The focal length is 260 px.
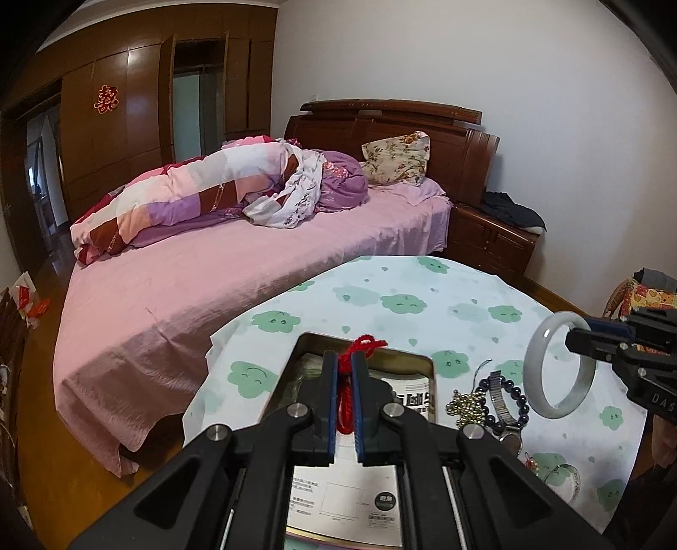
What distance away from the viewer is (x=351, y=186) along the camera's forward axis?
1139mm

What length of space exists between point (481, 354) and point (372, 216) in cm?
91.1

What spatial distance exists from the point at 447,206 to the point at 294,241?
0.95 meters

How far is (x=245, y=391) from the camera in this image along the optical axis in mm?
254

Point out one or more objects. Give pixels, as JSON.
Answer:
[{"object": "red cord", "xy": [345, 394]}]

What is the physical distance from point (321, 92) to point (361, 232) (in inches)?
83.22

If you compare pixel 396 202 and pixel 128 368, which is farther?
pixel 396 202

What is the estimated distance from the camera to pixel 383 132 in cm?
161.7

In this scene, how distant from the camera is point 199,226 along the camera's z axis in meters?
0.94

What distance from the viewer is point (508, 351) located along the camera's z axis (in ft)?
1.04

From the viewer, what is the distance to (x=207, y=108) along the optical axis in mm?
2455

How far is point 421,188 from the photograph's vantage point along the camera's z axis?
138.0 centimetres

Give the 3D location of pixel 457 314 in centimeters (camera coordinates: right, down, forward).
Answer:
(18.1, 3.7, 37.8)

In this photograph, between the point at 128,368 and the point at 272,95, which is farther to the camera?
the point at 272,95

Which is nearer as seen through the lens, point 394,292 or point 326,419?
point 326,419

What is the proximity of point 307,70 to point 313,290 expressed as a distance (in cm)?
291.2

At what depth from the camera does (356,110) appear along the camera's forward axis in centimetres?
179.2

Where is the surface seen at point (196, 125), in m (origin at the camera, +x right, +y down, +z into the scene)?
(-2.033, -2.335, 2.696)
